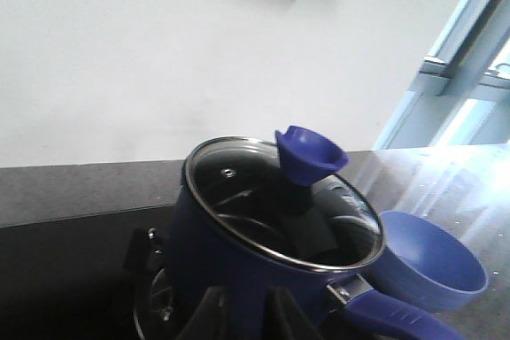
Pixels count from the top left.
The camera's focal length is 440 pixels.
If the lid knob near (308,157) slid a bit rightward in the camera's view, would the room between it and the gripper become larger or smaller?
larger
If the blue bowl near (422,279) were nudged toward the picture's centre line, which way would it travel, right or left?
left
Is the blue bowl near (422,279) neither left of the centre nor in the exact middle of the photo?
yes
